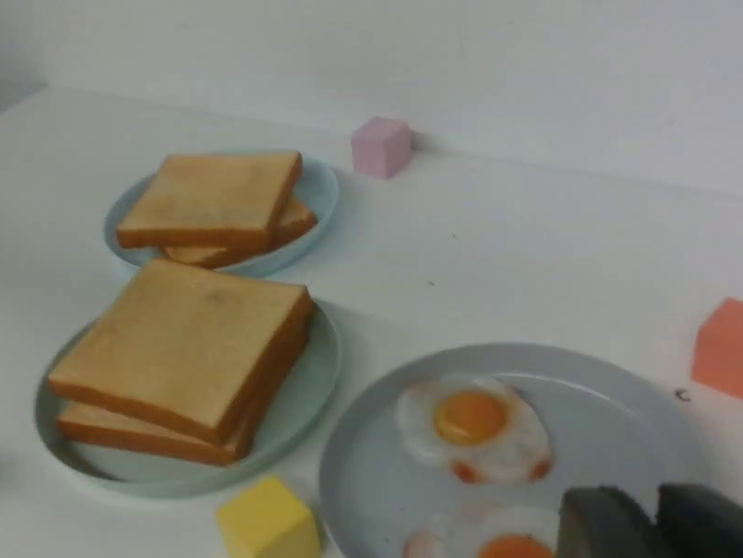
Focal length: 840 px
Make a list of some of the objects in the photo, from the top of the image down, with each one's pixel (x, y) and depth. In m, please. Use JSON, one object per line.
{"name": "pink cube", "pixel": [381, 147], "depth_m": 0.656}
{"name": "light blue plate", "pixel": [317, 186], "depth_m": 0.662}
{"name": "bread slice", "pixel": [233, 200], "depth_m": 0.621}
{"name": "bread slice", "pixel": [296, 219], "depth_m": 0.618}
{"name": "bread slice", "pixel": [182, 348], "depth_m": 0.489}
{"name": "green plate", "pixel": [299, 403], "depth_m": 0.497}
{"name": "bread slice", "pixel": [89, 424], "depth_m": 0.488}
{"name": "fried egg", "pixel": [479, 429], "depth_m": 0.447}

